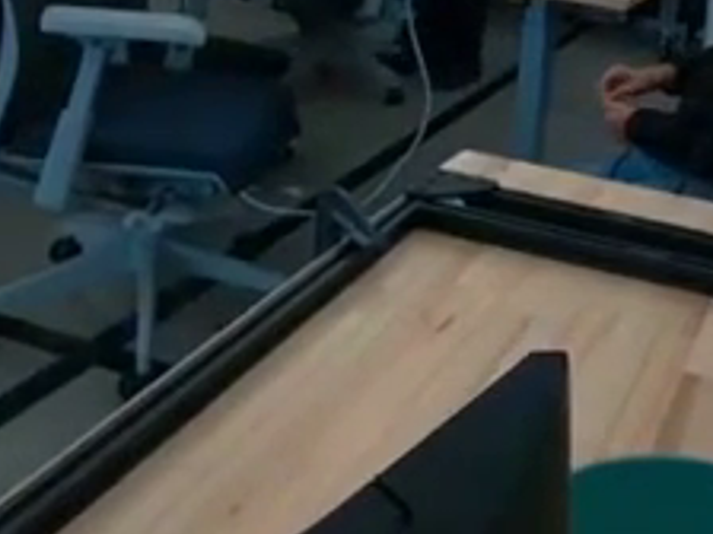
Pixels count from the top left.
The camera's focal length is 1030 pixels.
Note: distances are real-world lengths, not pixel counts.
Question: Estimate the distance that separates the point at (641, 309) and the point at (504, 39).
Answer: 3439 millimeters.

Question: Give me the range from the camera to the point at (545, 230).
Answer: 837 millimeters.

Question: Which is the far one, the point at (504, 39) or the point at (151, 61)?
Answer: The point at (504, 39).

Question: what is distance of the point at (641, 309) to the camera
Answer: 748 millimeters.

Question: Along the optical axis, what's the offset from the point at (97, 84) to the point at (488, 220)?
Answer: -1180 millimeters.

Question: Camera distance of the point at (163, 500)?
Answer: 571 millimeters.

